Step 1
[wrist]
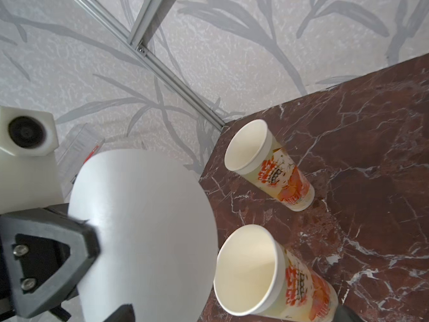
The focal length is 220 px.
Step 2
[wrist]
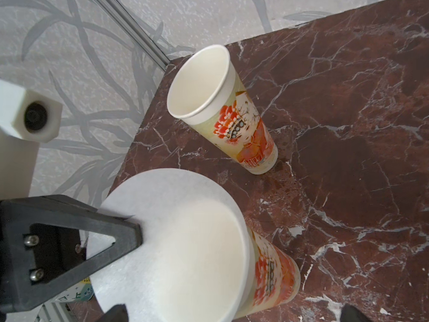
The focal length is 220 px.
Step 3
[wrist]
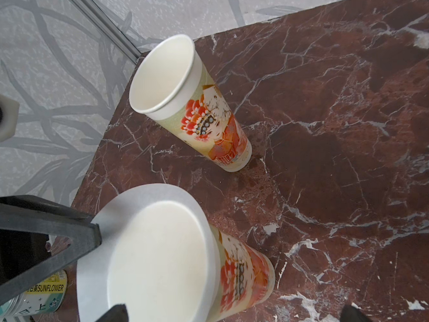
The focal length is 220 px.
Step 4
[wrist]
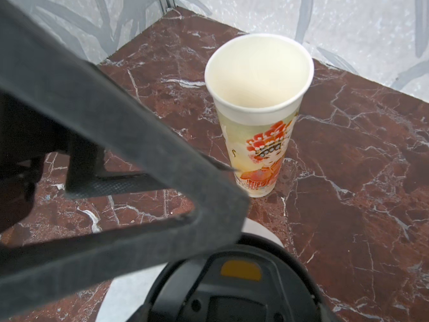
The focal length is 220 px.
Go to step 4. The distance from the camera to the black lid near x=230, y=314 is 9 cm.
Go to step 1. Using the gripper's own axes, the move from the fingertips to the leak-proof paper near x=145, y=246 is 5 cm left, 1 cm up and 3 cm forward.
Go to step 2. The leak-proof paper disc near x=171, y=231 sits 8 cm from the gripper's fingertips.
